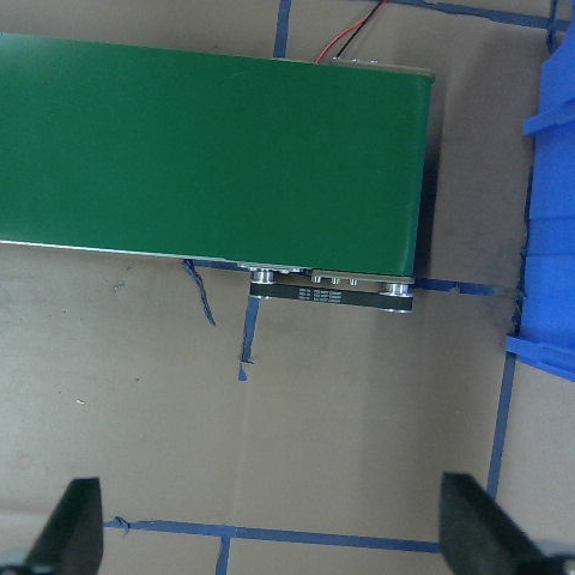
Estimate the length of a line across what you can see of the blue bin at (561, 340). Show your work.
True span ≈ 26.3 cm
Edges: (557, 50), (557, 374)
Span in the image = 374 - 50 = 324 px
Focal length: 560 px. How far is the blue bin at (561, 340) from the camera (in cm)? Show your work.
Distance from the camera = focal length * true span / span in the image = 560 * 26.3 / 324 = 45.5 cm
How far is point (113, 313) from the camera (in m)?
0.484
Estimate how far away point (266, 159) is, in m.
0.413
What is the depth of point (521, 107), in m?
0.488
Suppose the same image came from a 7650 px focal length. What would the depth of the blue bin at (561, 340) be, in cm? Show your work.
Distance from the camera = focal length * true span / span in the image = 7650 * 26.3 / 324 = 621.0 cm
